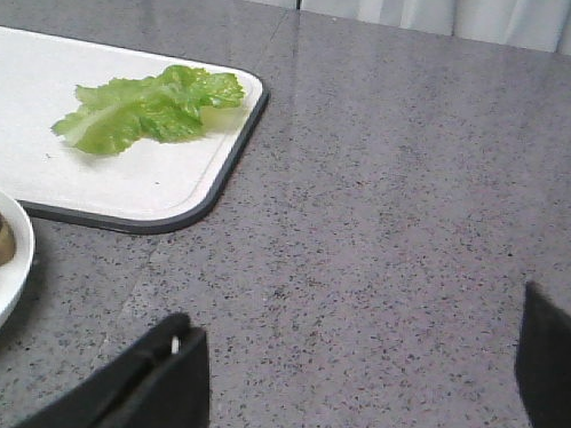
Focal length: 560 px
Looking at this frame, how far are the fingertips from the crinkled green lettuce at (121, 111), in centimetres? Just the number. 37.9
